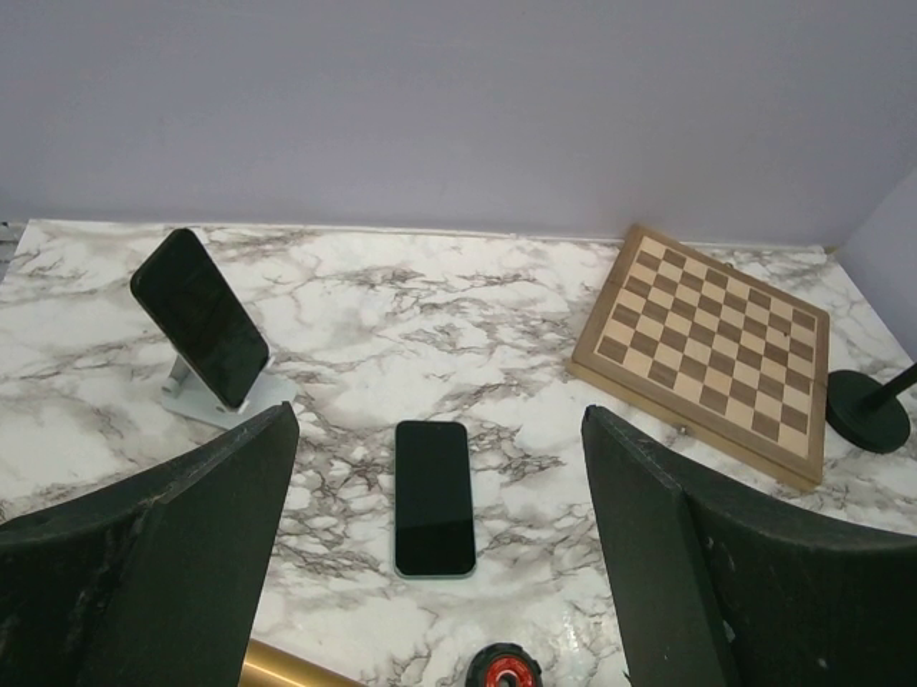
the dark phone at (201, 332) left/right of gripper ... left
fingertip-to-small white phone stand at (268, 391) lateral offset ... left 0.18 metres
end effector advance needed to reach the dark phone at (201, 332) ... 0.21 metres
